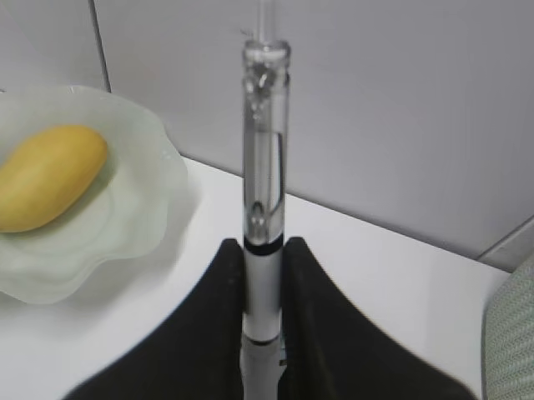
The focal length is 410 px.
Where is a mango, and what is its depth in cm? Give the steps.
Pixel: (46, 174)
Endpoints: (17, 146), (70, 205)
Apparent size = √((70 - 17)² + (205 - 146)²) = 79 px
Actual size ≈ 6.4 cm
Distance from the camera = focal length × actual size / apparent size = 410 × 6.4 / 79 = 33.2 cm
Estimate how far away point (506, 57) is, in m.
0.25
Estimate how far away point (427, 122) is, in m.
0.31
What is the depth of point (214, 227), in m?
0.38
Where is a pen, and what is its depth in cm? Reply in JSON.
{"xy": [265, 192], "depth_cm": 9.3}
